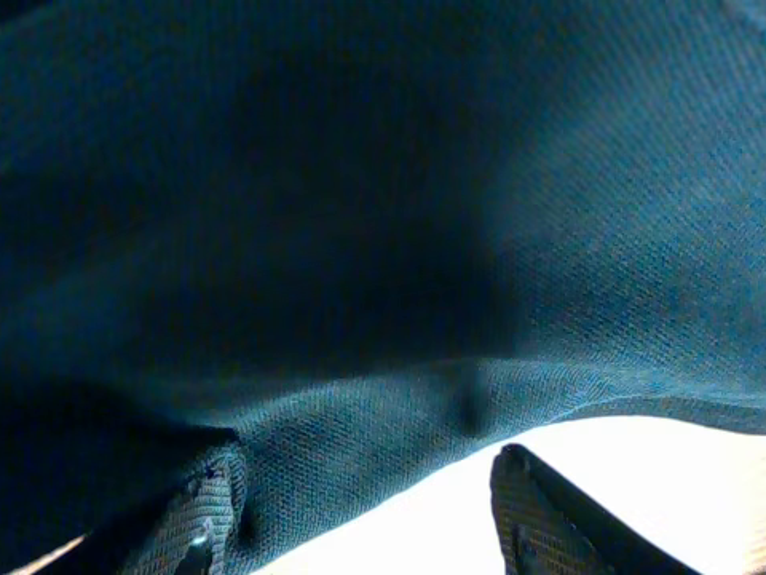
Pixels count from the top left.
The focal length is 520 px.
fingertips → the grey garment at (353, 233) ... 4.4 centimetres.
